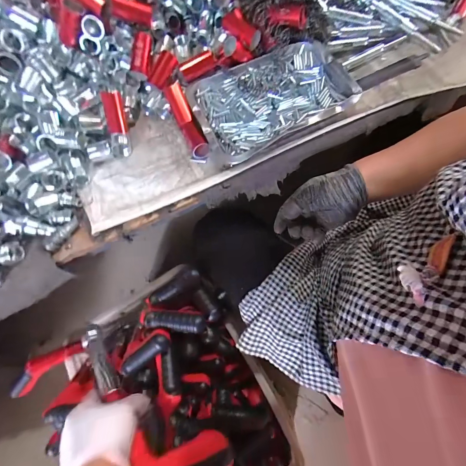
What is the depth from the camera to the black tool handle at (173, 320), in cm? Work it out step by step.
Edges: (142, 317), (207, 326)
Physical size across the line of sight ~ 11.8 cm
Size in the image = sqrt((207 - 142)**2 + (326 - 317)**2) = 66 px
Focal length ~ 270 px
Depth = focal length * physical size / size in the image = 270 * 11.8 / 66 = 48.3 cm
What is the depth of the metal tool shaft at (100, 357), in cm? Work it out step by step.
Edges: (92, 324), (110, 394)
Physical size across the line of sight ~ 10.9 cm
Size in the image = sqrt((110 - 92)**2 + (394 - 324)**2) = 72 px
Depth = focal length * physical size / size in the image = 270 * 10.9 / 72 = 40.9 cm
